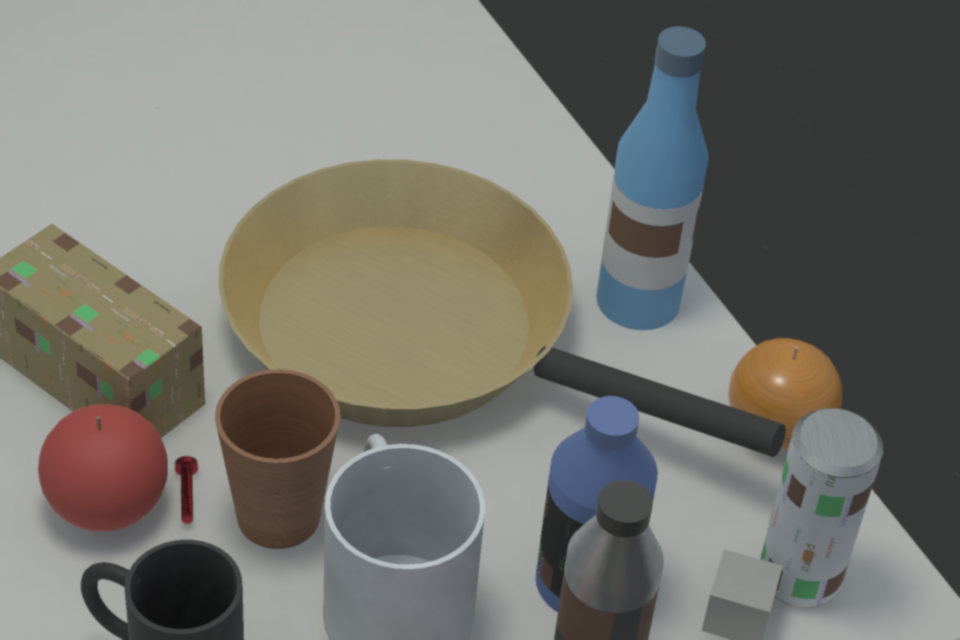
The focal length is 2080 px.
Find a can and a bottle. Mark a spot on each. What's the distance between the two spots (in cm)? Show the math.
Can: pixel (821, 504), depth ≈ 121.6 cm
Bottle: pixel (612, 570), depth ≈ 114.4 cm
Gap across the image ≈ 13.0 cm
Depth gap = 121.6 - 114.4 = 7.2 cm
Straight-line distance = √(gap across the image² + depth gap²) = √(13.0² + 7.2²) = 14.9 cm
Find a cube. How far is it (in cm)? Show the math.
Location: (741, 597)
Edge pixels: (712, 590), (771, 606)
Apparent size = √((771 - 712)² + (606 - 590)²) = 61 px
Actual size ≈ 3.6 cm
Distance from the camera = focal length × actual size / apparent size = 2080 × 3.6 / 61 = 122.8 cm
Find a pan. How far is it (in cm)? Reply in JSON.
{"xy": [425, 299], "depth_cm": 145.2}
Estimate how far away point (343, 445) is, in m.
1.359
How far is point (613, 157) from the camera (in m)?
2.497
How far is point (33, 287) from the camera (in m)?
1.336
